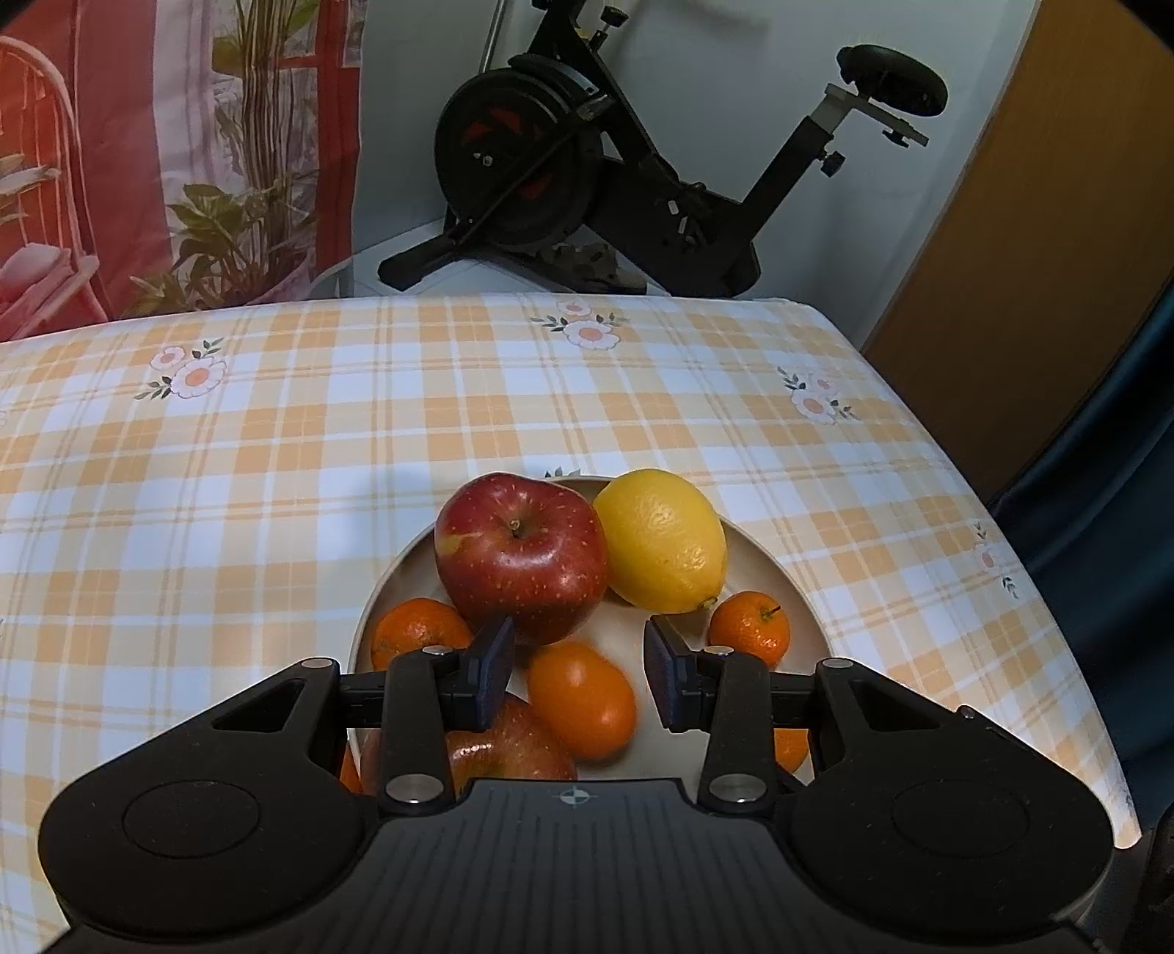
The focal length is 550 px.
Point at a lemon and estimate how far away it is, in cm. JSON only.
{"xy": [662, 531], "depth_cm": 20.7}
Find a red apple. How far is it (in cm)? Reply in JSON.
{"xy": [519, 544], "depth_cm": 18.2}
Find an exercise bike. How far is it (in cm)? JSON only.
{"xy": [523, 170], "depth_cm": 106.1}
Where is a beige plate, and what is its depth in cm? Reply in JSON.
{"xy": [658, 753], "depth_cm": 20.0}
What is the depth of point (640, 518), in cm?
20.9
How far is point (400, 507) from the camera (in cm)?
25.2
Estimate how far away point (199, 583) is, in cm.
20.2
